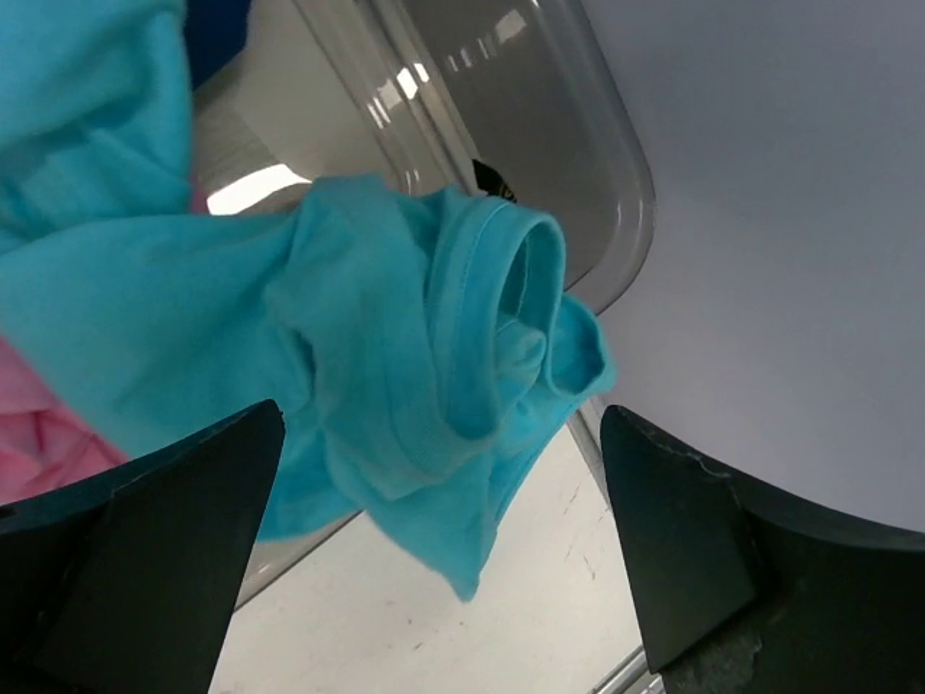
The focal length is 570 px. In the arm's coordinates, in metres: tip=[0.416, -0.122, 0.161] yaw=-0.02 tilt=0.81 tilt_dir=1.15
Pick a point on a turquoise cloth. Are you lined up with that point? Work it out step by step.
Turquoise cloth: pixel (409, 331)
Spot straight below the gripper: (403, 392)
Gap right in the picture ~ 0.004 m
Gap up in the picture ~ 0.018 m
Picture right, in the arm's axes = (cos(yaw), sin(yaw)) = (cos(-0.02), sin(-0.02)) = (1.000, -0.020)
Picture up, in the arm's axes = (-sin(yaw), cos(yaw)) = (0.020, 1.000)
Move = gap right * picture right + gap up * picture up = 0.004 * (1.000, -0.020) + 0.018 * (0.020, 1.000) = (0.004, 0.018) m
Goal = tip + move = (0.416, -0.122) + (0.004, 0.018) = (0.420, -0.104) m
Distance to move = sqrt(0.004**2 + 0.018**2) = 0.018 m
Lined up (within 0.02 m)? 0.018 < 0.02, so yes
